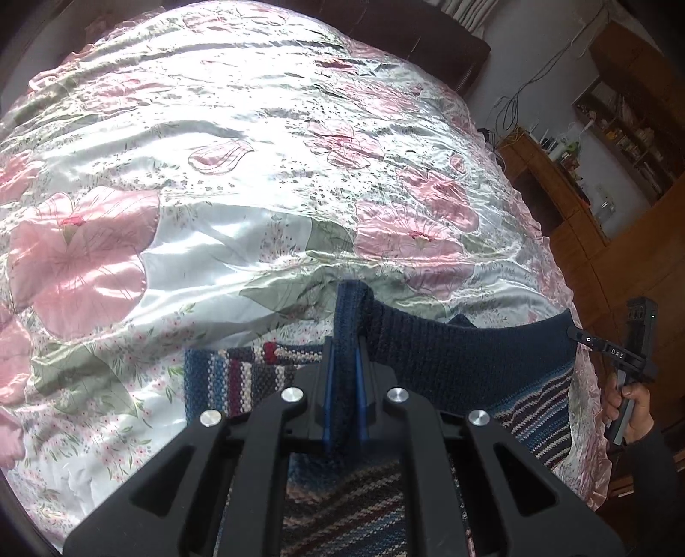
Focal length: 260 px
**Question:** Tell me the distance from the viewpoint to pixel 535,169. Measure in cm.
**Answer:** 146.4 centimetres

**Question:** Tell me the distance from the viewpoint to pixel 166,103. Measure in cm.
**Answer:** 28.4 centimetres

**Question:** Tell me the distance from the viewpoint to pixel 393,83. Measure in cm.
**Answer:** 79.0 centimetres

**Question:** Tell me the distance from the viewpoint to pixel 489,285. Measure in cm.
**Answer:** 41.4 centimetres

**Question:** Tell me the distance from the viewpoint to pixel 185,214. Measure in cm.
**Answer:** 22.7 centimetres

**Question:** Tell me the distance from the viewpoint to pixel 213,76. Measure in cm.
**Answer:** 37.0 centimetres

